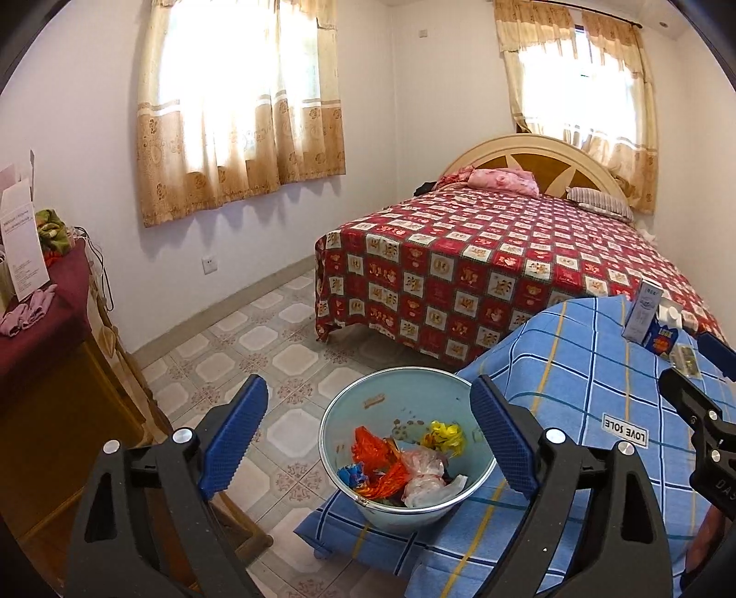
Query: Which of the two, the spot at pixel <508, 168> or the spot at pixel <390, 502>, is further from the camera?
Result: the spot at pixel <508, 168>
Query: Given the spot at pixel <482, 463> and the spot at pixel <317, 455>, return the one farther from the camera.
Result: the spot at pixel <317, 455>
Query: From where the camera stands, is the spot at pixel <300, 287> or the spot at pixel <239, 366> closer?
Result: the spot at pixel <239, 366>
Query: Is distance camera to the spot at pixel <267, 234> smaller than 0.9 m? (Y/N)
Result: N
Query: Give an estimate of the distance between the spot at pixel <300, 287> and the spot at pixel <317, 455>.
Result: approximately 1.27 m
